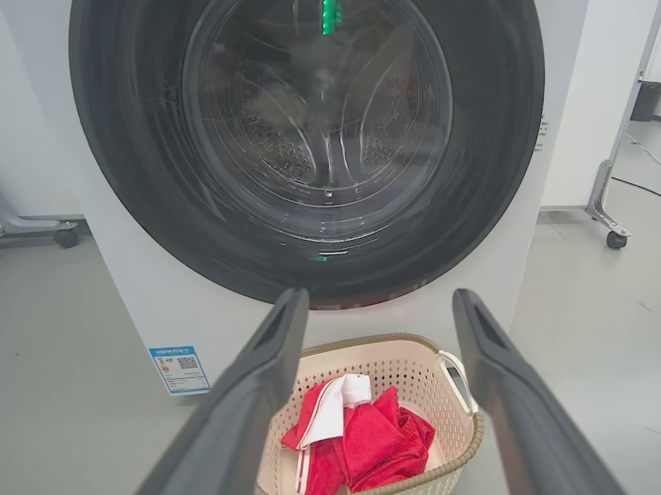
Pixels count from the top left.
> At which pixel can you see the door, and how far away, in cm?
(312, 126), 46.4 cm
> The basket located at (387, 353) — depth (cm)? Digits only.
55.3
